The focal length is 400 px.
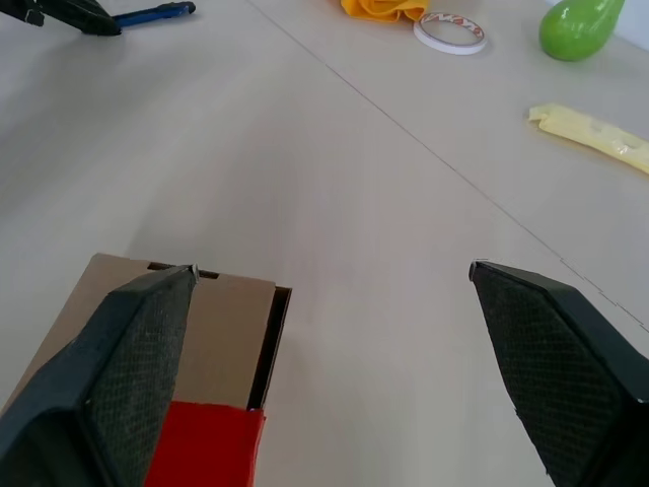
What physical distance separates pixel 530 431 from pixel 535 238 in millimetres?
267

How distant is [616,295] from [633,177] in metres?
0.148

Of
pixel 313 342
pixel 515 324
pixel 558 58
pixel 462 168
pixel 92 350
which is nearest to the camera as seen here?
pixel 92 350

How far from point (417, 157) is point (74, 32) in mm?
390

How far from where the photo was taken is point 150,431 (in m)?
0.073

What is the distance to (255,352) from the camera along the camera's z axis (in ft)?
0.555

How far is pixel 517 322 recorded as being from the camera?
0.081 metres

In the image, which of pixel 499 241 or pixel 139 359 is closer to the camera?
pixel 139 359

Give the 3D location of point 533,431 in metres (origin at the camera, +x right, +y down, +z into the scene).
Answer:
(0.041, 0.037, 0.076)

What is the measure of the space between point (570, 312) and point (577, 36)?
52.3 centimetres

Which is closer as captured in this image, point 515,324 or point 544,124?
point 515,324

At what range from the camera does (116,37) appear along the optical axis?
0.428 metres

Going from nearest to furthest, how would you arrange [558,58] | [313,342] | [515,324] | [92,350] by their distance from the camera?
[92,350] → [515,324] → [313,342] → [558,58]

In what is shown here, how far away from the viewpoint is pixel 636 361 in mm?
60

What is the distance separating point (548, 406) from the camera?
0.233 ft

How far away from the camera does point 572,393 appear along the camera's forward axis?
0.065m

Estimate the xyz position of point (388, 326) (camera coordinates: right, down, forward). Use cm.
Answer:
(4.4, 5.2, 24.6)

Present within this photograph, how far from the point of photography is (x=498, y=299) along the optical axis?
90mm

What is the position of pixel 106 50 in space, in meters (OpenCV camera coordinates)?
(-0.220, -0.199, 0.413)

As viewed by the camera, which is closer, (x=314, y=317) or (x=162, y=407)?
(x=162, y=407)

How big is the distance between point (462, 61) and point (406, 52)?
66 mm

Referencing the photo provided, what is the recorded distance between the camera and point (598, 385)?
6.0 centimetres

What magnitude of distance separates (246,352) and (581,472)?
5.05 inches
